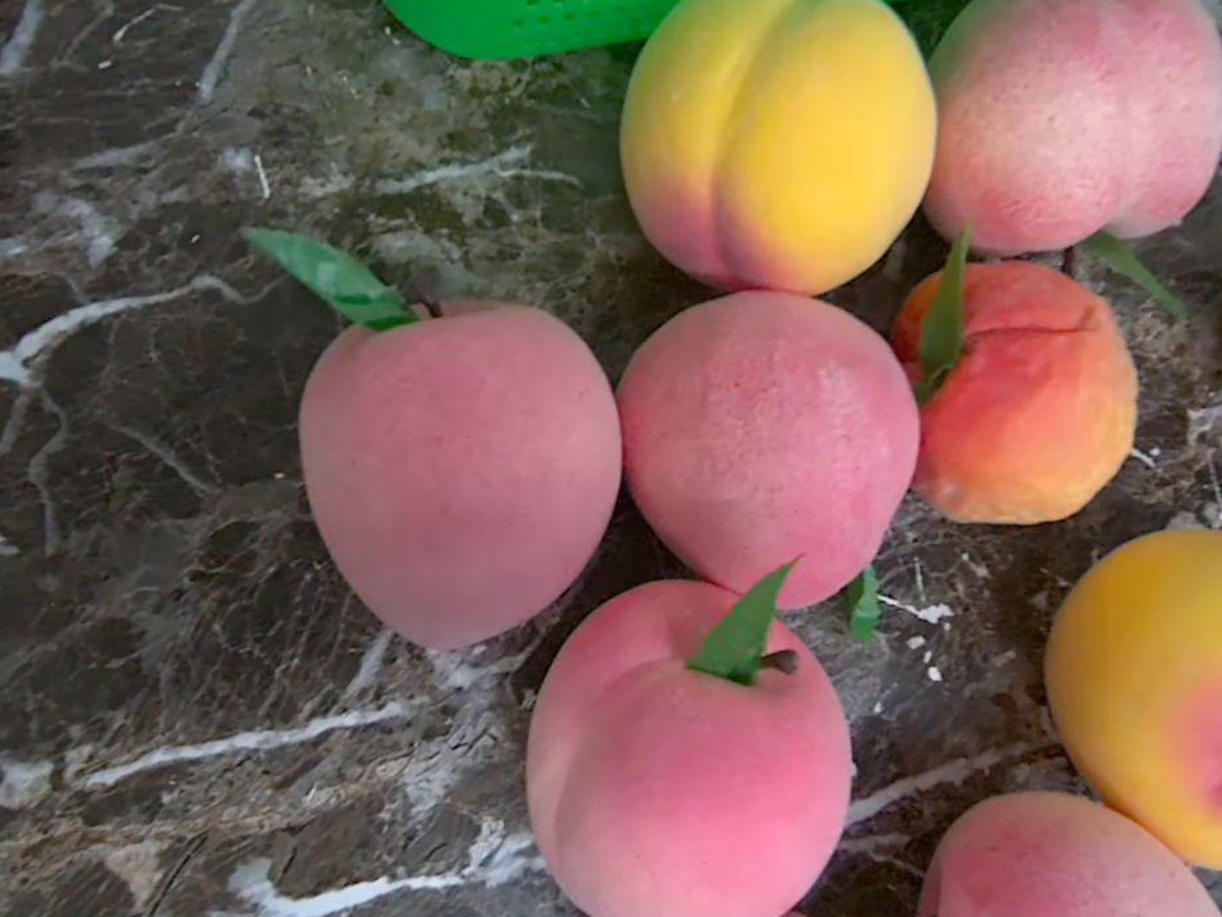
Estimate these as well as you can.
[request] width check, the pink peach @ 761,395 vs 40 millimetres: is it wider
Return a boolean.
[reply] true
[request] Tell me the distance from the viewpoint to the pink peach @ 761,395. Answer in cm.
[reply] approximately 20.4 centimetres
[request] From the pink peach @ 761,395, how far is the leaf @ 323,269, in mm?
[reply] approximately 102 millimetres
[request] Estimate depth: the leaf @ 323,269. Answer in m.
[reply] approximately 0.198 metres
